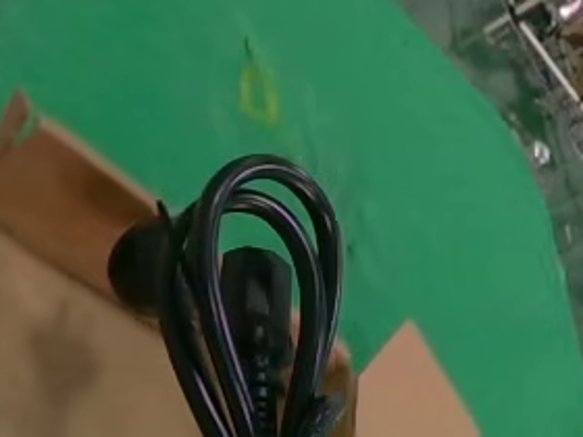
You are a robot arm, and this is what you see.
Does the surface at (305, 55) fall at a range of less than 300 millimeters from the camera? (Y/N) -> N.
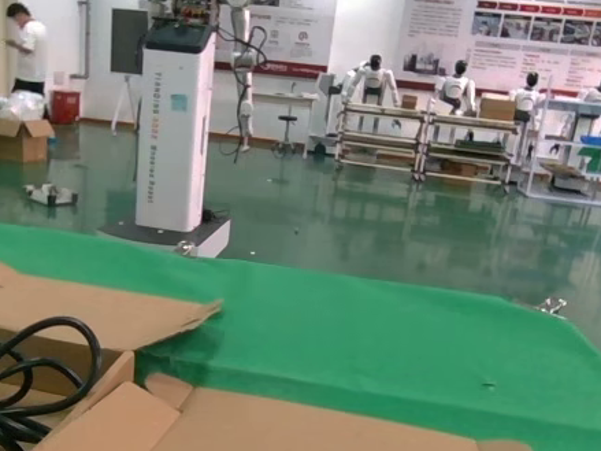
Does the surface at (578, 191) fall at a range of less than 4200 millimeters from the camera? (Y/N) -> N.
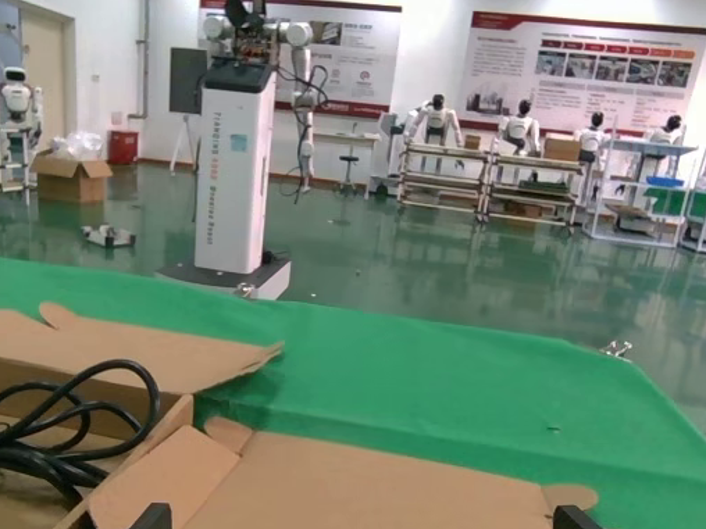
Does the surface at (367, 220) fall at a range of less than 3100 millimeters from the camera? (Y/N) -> N.
